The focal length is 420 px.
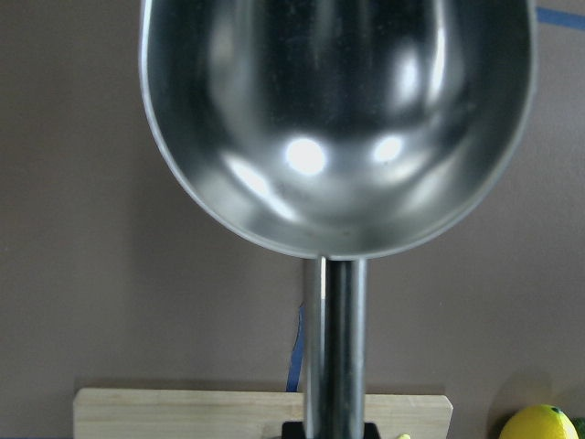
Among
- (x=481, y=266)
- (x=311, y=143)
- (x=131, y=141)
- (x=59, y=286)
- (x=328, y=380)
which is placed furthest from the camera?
(x=481, y=266)

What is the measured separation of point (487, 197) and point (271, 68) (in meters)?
0.285

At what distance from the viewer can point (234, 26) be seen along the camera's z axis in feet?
0.395

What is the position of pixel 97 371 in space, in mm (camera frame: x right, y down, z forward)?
(-163, 128, 350)

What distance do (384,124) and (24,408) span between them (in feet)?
1.266

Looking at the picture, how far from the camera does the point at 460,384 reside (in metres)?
0.401

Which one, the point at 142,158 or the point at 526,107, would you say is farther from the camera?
the point at 142,158

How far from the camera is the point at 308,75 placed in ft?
0.414

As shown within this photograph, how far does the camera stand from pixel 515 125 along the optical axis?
110mm

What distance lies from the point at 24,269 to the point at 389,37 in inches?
12.50

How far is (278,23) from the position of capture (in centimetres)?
12.4

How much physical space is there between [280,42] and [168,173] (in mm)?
211

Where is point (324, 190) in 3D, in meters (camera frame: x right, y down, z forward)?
(0.009, -0.008, 0.120)

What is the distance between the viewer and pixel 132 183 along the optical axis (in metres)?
0.314

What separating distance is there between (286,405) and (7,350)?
0.230 meters

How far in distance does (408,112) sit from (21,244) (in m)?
0.308

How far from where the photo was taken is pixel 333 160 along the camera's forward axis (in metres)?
0.124

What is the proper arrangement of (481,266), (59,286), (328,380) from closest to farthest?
1. (328,380)
2. (59,286)
3. (481,266)

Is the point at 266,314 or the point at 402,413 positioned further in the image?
the point at 402,413

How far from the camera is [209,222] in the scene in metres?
0.330

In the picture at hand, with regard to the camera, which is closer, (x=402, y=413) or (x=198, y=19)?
(x=198, y=19)

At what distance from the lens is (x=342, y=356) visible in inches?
4.04

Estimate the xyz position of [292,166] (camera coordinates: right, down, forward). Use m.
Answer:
(0.000, -0.015, 0.122)
